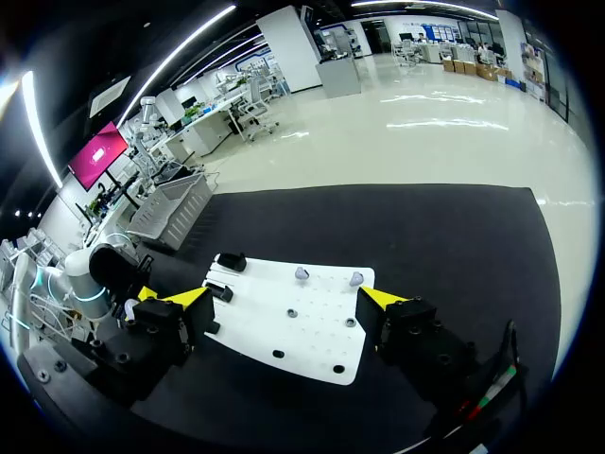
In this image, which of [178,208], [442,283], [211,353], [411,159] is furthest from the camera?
[411,159]

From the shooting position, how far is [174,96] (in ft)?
14.26

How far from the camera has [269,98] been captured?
4487mm

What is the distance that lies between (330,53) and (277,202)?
4.72 meters

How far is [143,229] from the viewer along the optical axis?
0.61m

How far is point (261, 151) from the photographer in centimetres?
256.6

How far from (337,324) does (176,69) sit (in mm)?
6480

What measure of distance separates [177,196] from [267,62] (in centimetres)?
585.9

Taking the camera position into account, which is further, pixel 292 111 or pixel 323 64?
pixel 292 111

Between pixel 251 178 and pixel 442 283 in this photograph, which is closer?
pixel 442 283

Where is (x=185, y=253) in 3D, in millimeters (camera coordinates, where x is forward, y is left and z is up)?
(447, 263, -80)

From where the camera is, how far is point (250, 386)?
19.8 centimetres

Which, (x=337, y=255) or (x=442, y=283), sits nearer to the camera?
(x=442, y=283)

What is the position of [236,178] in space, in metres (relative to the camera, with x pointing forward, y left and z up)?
(2.321, 0.657, 0.513)

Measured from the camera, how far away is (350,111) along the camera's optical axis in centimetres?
252.7

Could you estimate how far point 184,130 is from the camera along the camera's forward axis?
3.03 metres

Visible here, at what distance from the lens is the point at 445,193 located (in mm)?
280

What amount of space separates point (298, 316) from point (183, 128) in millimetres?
4027

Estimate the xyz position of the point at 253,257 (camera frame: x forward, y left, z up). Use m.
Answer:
(0.354, 0.068, -0.067)

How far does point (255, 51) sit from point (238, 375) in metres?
6.68

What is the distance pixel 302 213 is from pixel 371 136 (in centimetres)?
193.2

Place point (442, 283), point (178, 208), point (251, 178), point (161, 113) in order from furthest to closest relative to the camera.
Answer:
point (161, 113)
point (251, 178)
point (178, 208)
point (442, 283)

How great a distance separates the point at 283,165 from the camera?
2116mm
